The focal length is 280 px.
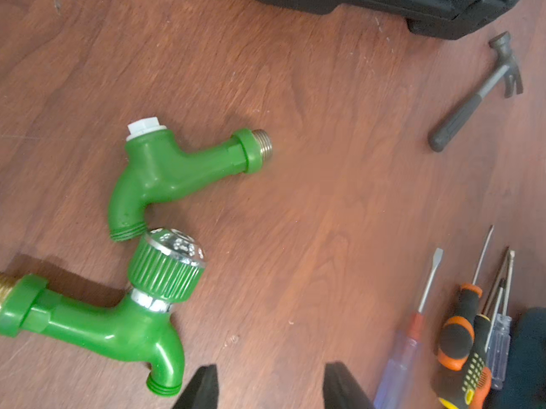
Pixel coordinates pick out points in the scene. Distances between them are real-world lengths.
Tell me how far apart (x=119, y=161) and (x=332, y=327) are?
195mm

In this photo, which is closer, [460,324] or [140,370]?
[140,370]

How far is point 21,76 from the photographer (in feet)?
0.501

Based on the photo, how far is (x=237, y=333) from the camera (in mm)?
200

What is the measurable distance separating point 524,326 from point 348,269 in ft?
0.901

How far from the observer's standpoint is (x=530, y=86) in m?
0.371

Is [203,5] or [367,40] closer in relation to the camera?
[203,5]

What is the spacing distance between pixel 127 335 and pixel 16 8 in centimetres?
17.3

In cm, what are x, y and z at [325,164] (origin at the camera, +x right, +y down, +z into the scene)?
(4.3, -3.0, 23.3)

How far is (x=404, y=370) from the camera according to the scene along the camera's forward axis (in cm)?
26.7

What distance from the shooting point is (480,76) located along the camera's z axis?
1.058 feet

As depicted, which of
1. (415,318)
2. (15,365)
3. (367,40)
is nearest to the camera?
(15,365)

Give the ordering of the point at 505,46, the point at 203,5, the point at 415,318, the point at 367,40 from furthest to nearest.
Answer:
the point at 505,46 → the point at 415,318 → the point at 367,40 → the point at 203,5

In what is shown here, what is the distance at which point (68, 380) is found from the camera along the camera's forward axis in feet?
0.524

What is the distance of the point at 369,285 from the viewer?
0.251 m

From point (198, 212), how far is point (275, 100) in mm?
97

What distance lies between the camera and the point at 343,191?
240 millimetres

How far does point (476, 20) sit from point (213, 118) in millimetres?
250

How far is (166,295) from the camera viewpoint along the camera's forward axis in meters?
0.149

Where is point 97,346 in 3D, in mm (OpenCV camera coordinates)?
(-92, 70, 147)

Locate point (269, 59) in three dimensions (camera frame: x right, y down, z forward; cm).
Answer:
(-0.2, -10.1, 21.2)

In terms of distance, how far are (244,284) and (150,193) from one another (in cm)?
8.7
